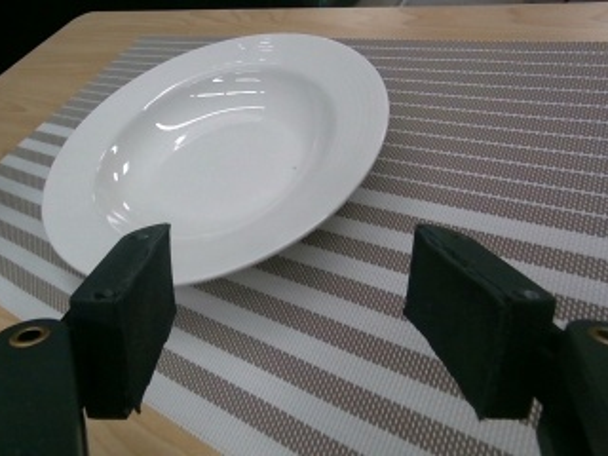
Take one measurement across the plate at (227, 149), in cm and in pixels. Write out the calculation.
True span ~ 19.8 cm
Edges: (52, 241), (378, 78)
Span in pixels = sqrt((378 - 52)**2 + (241 - 78)**2) = 364 px
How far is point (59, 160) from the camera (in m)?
0.27
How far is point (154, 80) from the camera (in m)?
0.31
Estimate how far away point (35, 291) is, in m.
0.25
